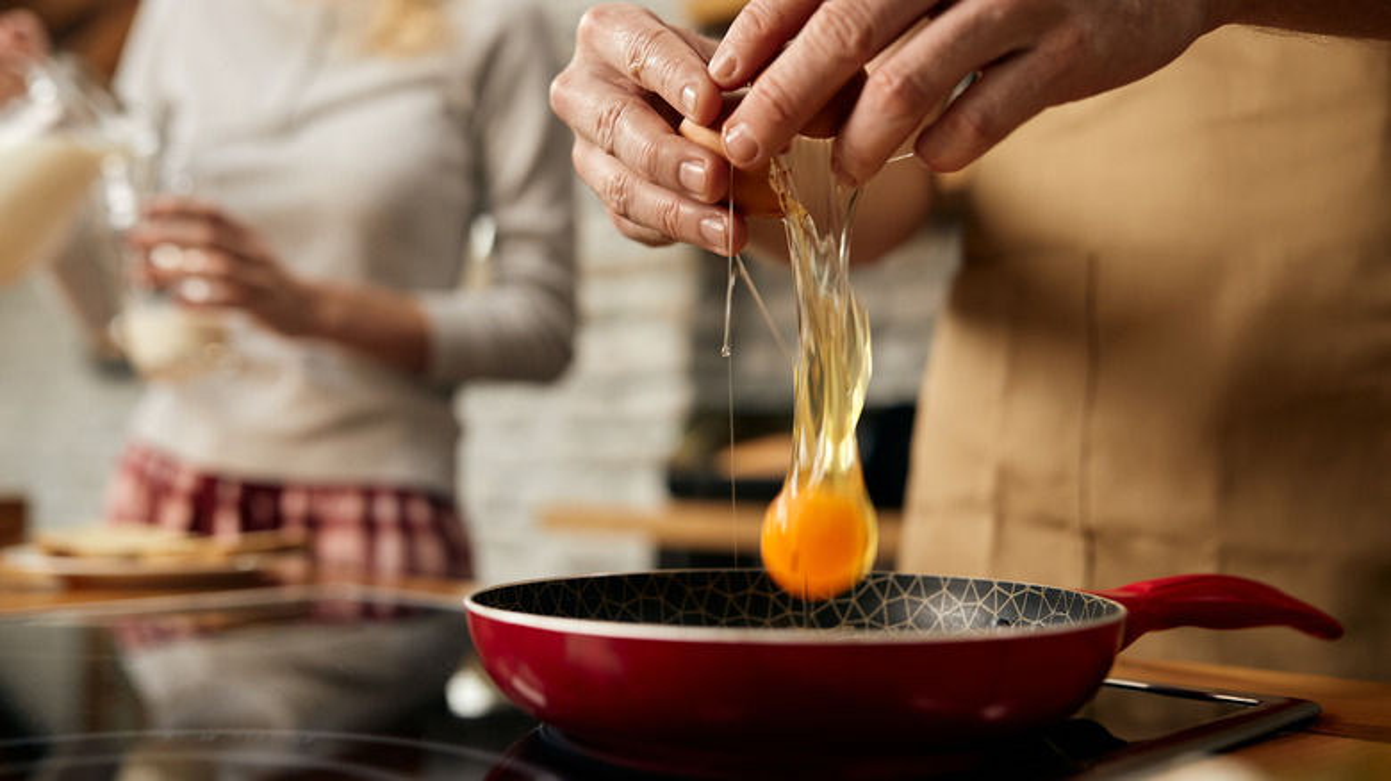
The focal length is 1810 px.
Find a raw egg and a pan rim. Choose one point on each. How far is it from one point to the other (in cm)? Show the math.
Raw egg: pixel (819, 541), depth ≈ 73.5 cm
Pan rim: pixel (774, 633), depth ≈ 59.2 cm
Difference in the image plane ≈ 3.1 cm
Depth difference = 73.5 - 59.2 = 14.3 cm
Distance = sqrt(difference in the image plane^2 + depth difference^2) = sqrt(3.1^2 + 14.3^2) = 14.6 cm
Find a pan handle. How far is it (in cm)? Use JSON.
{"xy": [1215, 607], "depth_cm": 70.6}
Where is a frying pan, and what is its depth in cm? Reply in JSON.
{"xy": [830, 655], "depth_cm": 58.4}
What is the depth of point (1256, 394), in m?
1.029
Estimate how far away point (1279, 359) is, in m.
1.022
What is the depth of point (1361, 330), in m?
0.996
